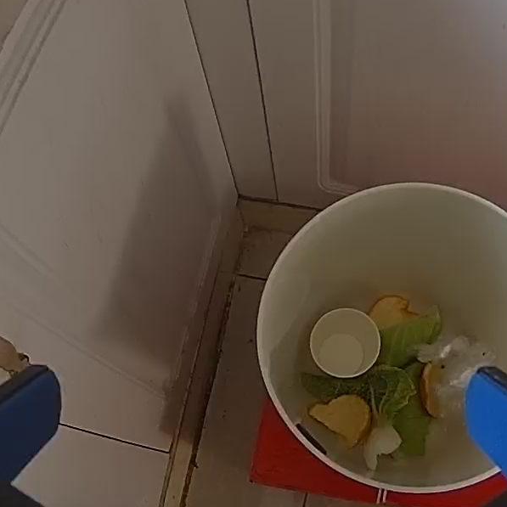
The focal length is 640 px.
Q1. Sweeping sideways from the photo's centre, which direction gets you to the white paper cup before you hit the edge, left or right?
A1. Right.

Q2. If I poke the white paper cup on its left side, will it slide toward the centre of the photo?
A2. No.

